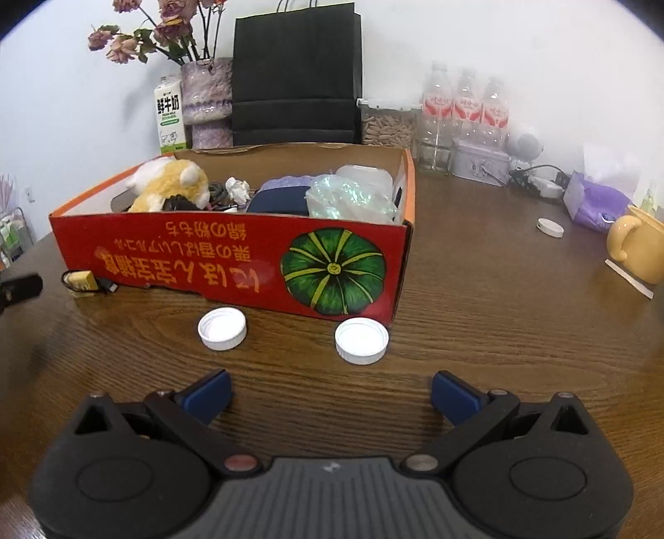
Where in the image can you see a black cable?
(104, 285)

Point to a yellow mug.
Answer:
(639, 245)

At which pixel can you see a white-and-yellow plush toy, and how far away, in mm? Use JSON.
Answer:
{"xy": [170, 187], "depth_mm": 250}

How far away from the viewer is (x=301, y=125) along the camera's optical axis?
0.520m

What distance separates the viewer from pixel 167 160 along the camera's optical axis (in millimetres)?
285

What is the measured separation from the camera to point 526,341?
0.594 ft

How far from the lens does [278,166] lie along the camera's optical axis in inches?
14.17

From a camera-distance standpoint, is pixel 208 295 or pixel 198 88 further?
pixel 198 88

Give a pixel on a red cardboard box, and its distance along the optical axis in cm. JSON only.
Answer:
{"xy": [233, 261], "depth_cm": 18.0}

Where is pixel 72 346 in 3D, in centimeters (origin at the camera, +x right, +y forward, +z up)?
(-19.6, 16.8, -3.6)

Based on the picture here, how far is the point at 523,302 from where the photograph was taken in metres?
0.214

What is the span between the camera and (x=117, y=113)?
0.647m

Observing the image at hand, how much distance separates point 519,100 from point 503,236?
0.444 metres

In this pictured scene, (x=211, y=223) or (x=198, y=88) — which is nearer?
(x=211, y=223)

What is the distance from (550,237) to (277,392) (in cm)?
36.9

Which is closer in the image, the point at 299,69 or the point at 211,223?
the point at 211,223

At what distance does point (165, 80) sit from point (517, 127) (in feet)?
2.603

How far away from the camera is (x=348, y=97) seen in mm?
470

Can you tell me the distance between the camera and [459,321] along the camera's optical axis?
19.8cm

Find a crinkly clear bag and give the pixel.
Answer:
(349, 199)

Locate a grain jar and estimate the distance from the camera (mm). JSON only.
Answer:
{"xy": [388, 125], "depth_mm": 494}

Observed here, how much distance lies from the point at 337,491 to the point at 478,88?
69.3 cm

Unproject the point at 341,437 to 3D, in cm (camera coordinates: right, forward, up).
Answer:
(0.4, 13.5, -6.5)
